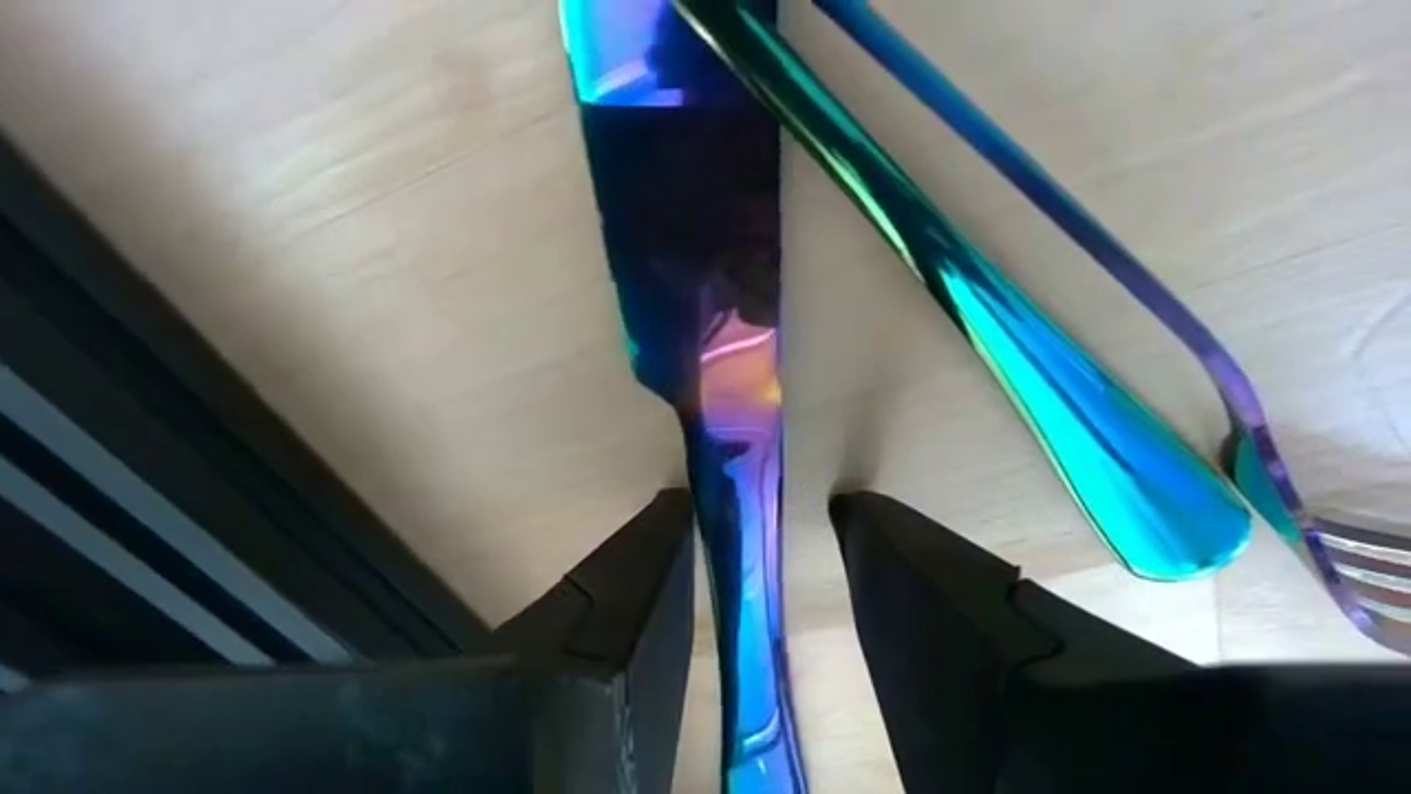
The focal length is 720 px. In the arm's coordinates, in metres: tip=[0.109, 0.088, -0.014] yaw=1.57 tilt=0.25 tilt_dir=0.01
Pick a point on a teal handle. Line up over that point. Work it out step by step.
Teal handle: pixel (1059, 420)
Where the gripper would land: (777, 526)
Error right in the picture ≈ 0.035 m
Error up in the picture ≈ 0.024 m
Picture right, in the arm's axes = (cos(yaw), sin(yaw)) = (cos(1.57), sin(1.57)) = (0.001, 1.000)
Picture up, in the arm's axes = (-sin(yaw), cos(yaw)) = (-1.000, 0.001)
Move = error right × picture right + error up × picture up = 0.035 × (0.001, 1.000) + 0.024 × (-1.000, 0.001) = (-0.024, 0.035) m
New position = tip + move = (0.109, 0.088) + (-0.024, 0.035) = (0.085, 0.123) m
Distance to move = √((-0.024)² + 0.035²) = 0.042 m
Lined up to begin with (within 0.02 m)? 0.042 ≥ 0.02, so no
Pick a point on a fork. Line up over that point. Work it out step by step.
Fork: pixel (1334, 550)
Where the gripper would land: (777, 526)
Error right in the picture ≈ 0.090 m
Error up in the picture ≈ -0.006 m
Picture right, in the arm's axes = (cos(yaw), sin(yaw)) = (cos(1.57), sin(1.57)) = (0.001, 1.000)
Picture up, in the arm's axes = (-sin(yaw), cos(yaw)) = (-1.000, 0.001)
Move = error right × picture right + error up × picture up = 0.090 × (0.001, 1.000) + (-0.006) × (-1.000, 0.001) = (0.006, 0.090) m
New position = tip + move = (0.109, 0.088) + (0.006, 0.090) = (0.115, 0.178) m
Distance to move = √(0.006² + 0.090²) = 0.090 m
Lined up to begin with (within 0.02 m)? 0.090 ≥ 0.02, so no
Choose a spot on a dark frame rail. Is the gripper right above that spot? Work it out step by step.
Dark frame rail: pixel (199, 486)
Where the gripper would land: (777, 526)
Error right in the picture ≈ -0.078 m
Error up in the picture ≈ 0.016 m
Picture right, in the arm's axes = (cos(yaw), sin(yaw)) = (cos(1.57), sin(1.57)) = (0.001, 1.000)
Picture up, in the arm's axes = (-sin(yaw), cos(yaw)) = (-1.000, 0.001)
Move = error right × picture right + error up × picture up = -0.078 × (0.001, 1.000) + 0.016 × (-1.000, 0.001) = (-0.016, -0.078) m
New position = tip + move = (0.109, 0.088) + (-0.016, -0.078) = (0.093, 0.010) m
Distance to move = √((-0.016)² + (-0.078)²) = 0.080 m
Lined up (within 0.02 m)? 0.080 ≥ 0.02, so no
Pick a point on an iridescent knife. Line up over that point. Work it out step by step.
Iridescent knife: pixel (704, 263)
Where the gripper would land: (777, 526)
Error right in the picture ≈ -0.010 m
Error up in the picture ≈ 0.046 m
Picture right, in the arm's axes = (cos(yaw), sin(yaw)) = (cos(1.57), sin(1.57)) = (0.001, 1.000)
Picture up, in the arm's axes = (-sin(yaw), cos(yaw)) = (-1.000, 0.001)
Move = error right × picture right + error up × picture up = -0.010 × (0.001, 1.000) + 0.046 × (-1.000, 0.001) = (-0.046, -0.010) m
New position = tip + move = (0.109, 0.088) + (-0.046, -0.010) = (0.063, 0.078) m
Distance to move = √((-0.046)² + (-0.010)²) = 0.047 m
Lined up to begin with (within 0.02 m)? 0.047 ≥ 0.02, so no
